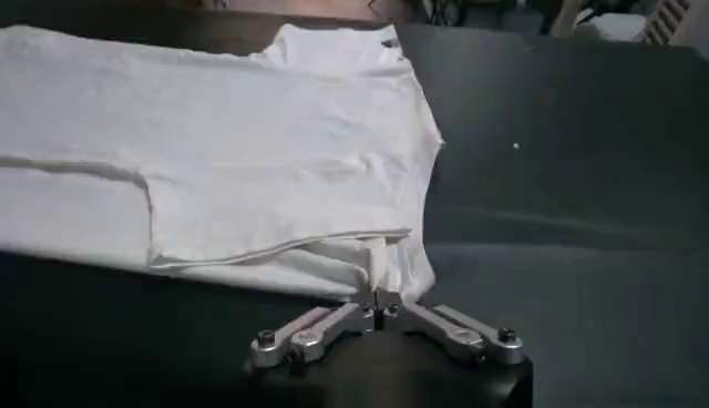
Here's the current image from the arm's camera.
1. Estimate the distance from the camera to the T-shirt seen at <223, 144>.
about 0.348 meters
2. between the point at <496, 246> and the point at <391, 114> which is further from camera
the point at <391, 114>
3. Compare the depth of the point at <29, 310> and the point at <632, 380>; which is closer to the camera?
the point at <632, 380>
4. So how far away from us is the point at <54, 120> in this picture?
about 0.372 meters
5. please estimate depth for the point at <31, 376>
about 0.208 meters
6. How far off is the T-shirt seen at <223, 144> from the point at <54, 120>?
about 0.191 meters
